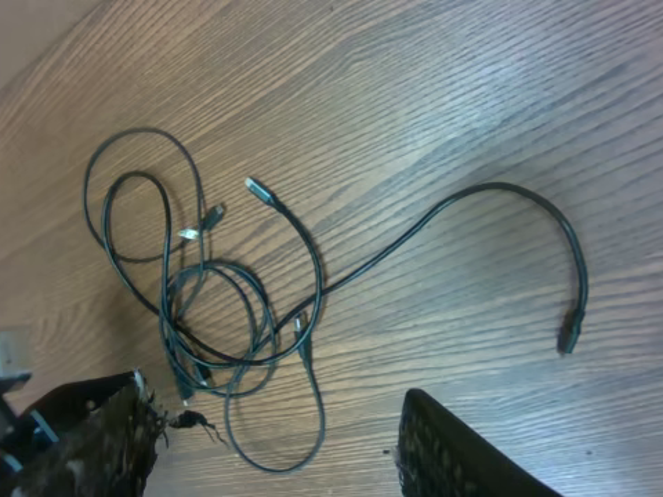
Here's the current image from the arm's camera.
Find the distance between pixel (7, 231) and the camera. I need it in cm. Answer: about 49.4cm
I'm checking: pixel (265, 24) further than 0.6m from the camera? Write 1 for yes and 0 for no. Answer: 0
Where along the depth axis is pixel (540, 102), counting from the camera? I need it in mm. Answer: about 309mm
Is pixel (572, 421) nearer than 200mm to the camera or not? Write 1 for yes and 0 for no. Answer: 0
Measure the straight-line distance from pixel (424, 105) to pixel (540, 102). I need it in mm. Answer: about 74mm
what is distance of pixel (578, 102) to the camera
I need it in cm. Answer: about 30.3cm
